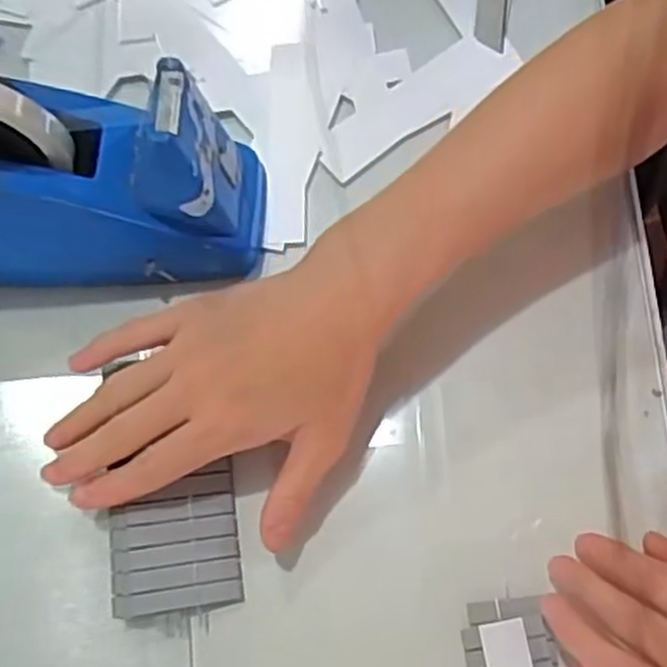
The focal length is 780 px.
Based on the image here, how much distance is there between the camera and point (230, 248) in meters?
0.424

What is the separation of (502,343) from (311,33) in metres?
0.222

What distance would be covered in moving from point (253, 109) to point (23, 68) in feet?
0.476

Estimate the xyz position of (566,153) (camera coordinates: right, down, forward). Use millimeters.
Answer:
(105, -80, 349)

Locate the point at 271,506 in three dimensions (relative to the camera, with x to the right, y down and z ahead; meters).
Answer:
(-0.028, 0.081, 0.361)

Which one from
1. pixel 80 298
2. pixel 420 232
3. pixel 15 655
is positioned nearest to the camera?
pixel 420 232

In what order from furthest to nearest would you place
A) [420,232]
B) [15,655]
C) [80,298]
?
[80,298] > [15,655] > [420,232]

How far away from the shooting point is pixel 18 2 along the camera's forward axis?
522 mm

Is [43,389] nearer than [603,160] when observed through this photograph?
No

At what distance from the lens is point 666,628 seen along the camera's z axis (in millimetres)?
306

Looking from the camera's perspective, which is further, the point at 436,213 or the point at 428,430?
the point at 428,430

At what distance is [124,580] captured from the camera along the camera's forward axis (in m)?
0.373

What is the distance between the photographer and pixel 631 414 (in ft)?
1.246

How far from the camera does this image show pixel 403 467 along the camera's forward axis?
1.291 feet

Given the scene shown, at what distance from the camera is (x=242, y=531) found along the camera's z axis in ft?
1.277

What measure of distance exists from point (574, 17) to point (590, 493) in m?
0.303

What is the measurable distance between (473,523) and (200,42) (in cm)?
32.1

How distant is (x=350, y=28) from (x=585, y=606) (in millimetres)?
356

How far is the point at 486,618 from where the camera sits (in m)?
0.351

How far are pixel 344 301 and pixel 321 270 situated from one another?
0.73 inches

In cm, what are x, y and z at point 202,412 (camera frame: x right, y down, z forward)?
(-5.7, 3.7, 36.0)

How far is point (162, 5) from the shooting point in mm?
506

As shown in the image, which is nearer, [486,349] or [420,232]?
[420,232]
